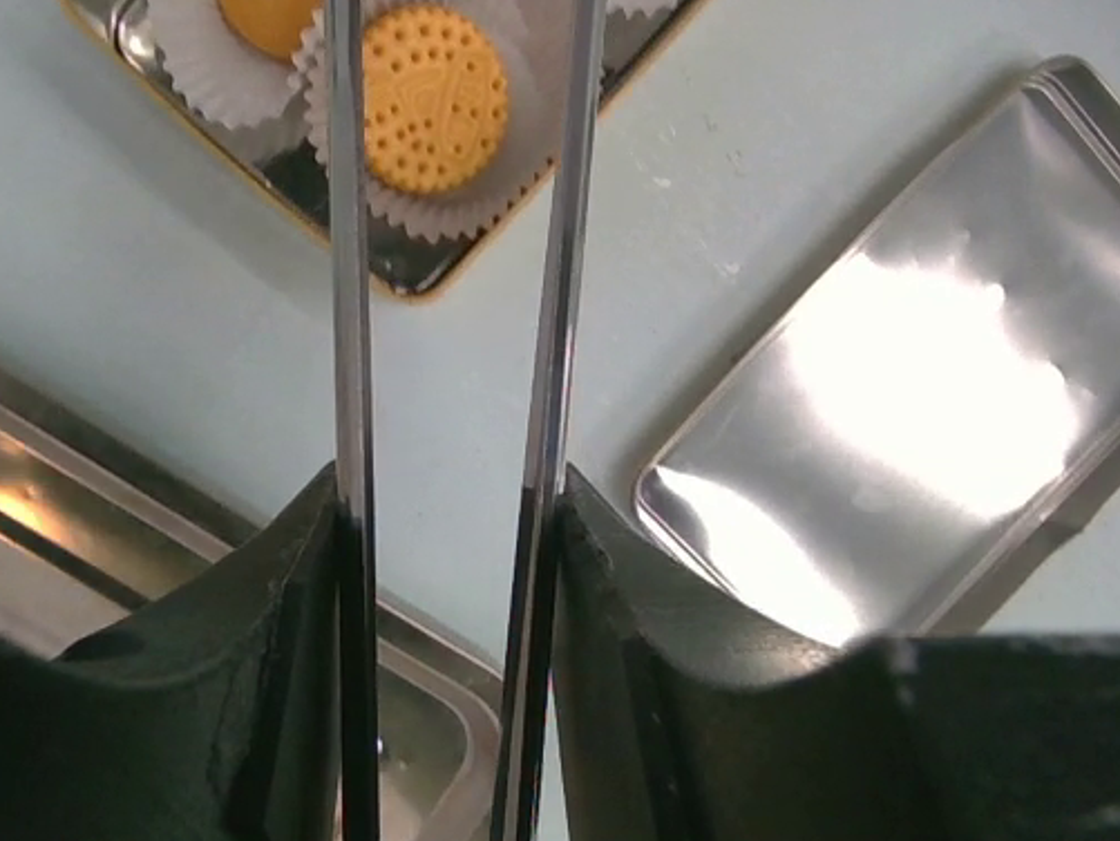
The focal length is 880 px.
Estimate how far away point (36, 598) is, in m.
0.255
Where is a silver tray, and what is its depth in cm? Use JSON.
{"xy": [948, 403], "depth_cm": 28.0}
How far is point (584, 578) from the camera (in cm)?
9.8
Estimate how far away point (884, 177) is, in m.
0.270
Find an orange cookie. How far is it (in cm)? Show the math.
Location: (437, 83)
Endpoints: (433, 7), (439, 192)
Apparent span = sqrt((439 - 433)**2 + (192 - 7)**2) = 185 px
Physical span ~ 4.8 cm
Distance from the camera = focal length * physical span / apparent span = 880 * 4.8 / 185 = 22.8 cm
